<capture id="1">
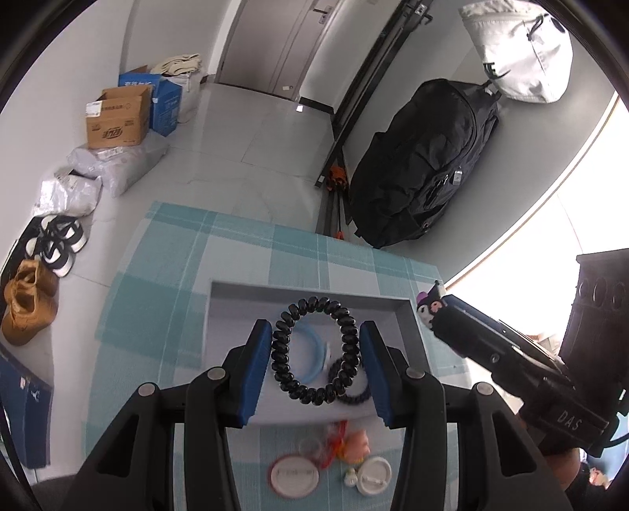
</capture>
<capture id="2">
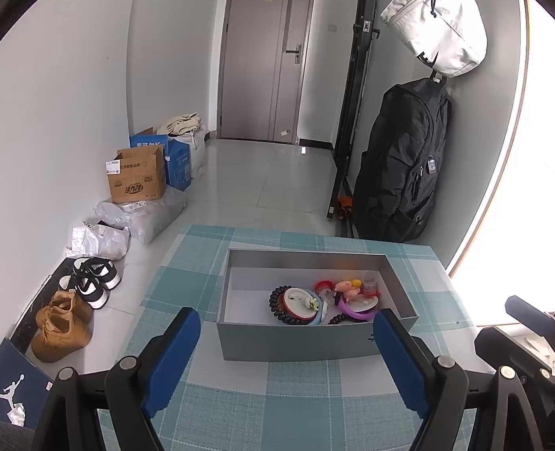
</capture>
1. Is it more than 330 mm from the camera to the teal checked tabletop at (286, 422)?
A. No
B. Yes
A
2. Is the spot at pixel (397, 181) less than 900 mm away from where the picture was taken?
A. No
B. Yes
B
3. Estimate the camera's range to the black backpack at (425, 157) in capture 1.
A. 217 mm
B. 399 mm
B
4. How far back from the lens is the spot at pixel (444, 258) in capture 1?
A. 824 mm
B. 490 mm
B
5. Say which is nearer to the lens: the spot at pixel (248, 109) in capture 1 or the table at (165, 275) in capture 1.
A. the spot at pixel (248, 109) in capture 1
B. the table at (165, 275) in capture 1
B
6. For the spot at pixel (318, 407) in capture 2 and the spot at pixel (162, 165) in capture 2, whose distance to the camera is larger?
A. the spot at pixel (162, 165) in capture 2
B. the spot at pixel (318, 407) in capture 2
A
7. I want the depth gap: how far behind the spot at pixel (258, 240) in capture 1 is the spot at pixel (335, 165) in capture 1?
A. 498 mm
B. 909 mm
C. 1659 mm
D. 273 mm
B
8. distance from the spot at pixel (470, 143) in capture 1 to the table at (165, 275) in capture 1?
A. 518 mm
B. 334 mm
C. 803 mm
A
